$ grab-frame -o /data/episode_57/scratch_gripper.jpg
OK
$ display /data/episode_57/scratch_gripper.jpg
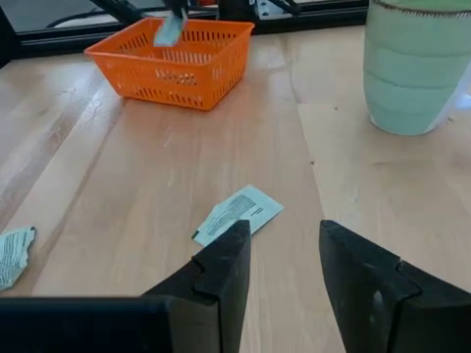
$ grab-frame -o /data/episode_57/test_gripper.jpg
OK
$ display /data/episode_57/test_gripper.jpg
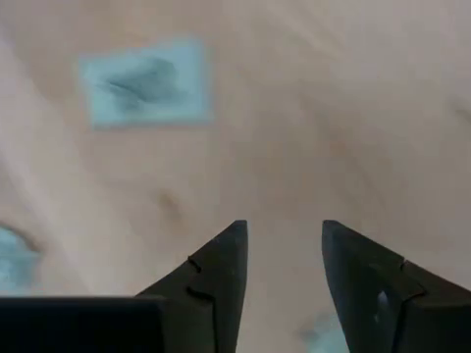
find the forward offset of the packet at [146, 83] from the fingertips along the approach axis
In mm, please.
57 millimetres
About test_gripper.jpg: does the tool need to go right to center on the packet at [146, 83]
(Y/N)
N
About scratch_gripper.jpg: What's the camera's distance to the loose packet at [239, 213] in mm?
221 millimetres
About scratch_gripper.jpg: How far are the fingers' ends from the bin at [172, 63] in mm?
239 millimetres
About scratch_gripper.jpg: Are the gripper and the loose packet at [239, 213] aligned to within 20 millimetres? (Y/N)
N
